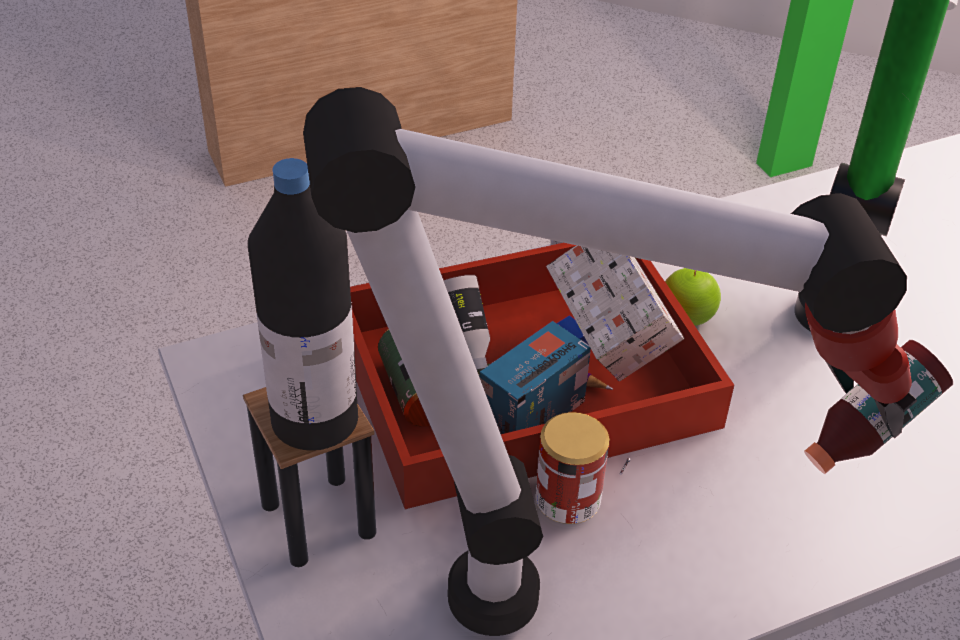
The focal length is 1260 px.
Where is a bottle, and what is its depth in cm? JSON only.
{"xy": [862, 417], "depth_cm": 119.9}
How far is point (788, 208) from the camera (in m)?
1.83
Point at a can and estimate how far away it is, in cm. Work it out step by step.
Location: (571, 467)
Endpoints: (567, 523), (577, 413)
Apparent size = sqrt((577 - 567)^2 + (523 - 413)^2) = 110 px
Actual size: about 12.6 cm
Distance = focal length * actual size / apparent size = 1260 * 12.6 / 110 = 144.3 cm
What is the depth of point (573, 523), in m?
1.40
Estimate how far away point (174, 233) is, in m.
3.03
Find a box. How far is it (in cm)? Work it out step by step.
Location: (614, 308)
Endpoints: (578, 325), (649, 282)
Apparent size = sqrt((649 - 578)^2 + (325 - 282)^2) = 83 px
Actual size: about 9.7 cm
Distance = focal length * actual size / apparent size = 1260 * 9.7 / 83 = 147.3 cm
